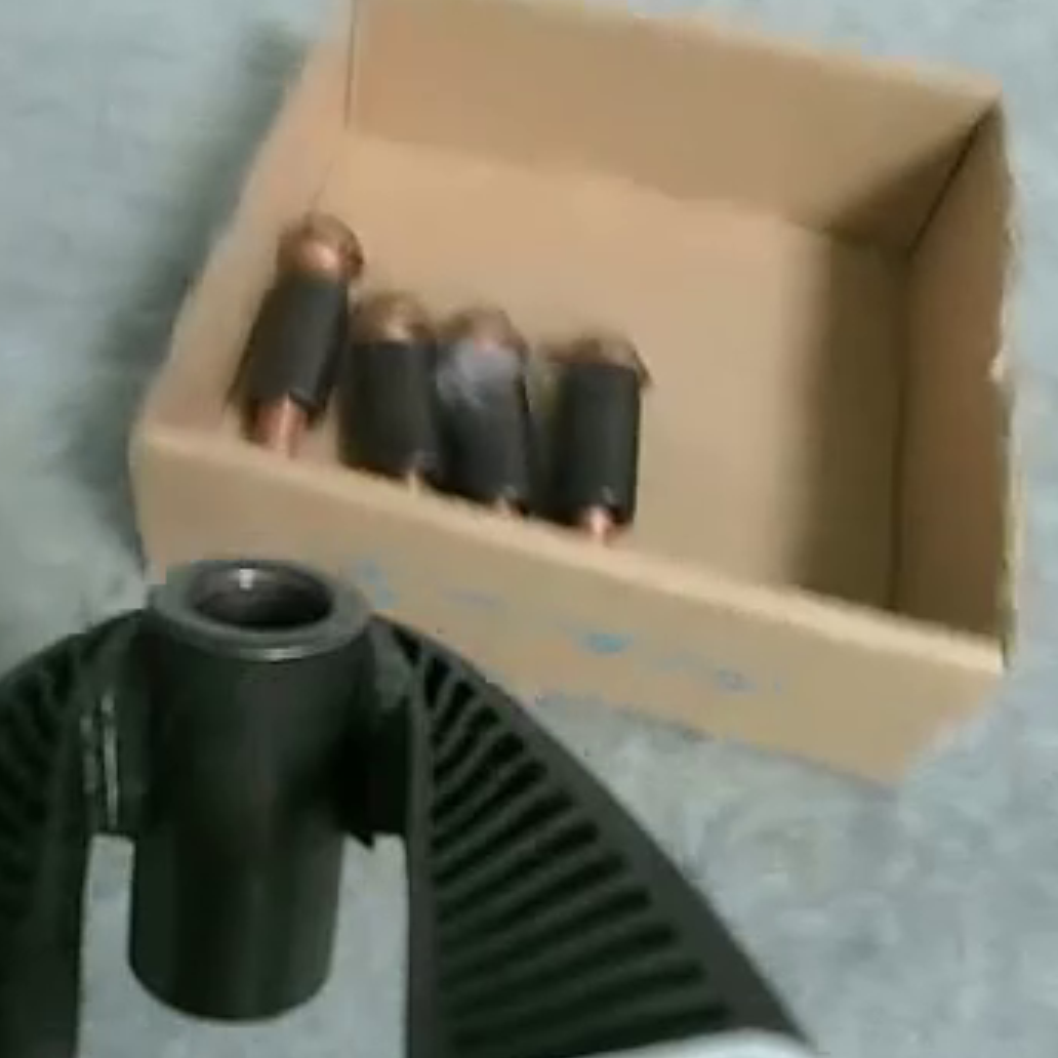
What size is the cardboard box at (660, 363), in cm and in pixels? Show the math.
Real span ≈ 15.3 cm
Edges: (211, 256), (1007, 446)
Apparent span = √((1007 − 211)² + (446 − 256)²) = 818 px
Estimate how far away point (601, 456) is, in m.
0.28
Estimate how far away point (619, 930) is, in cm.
8.9
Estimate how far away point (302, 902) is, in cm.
12.2
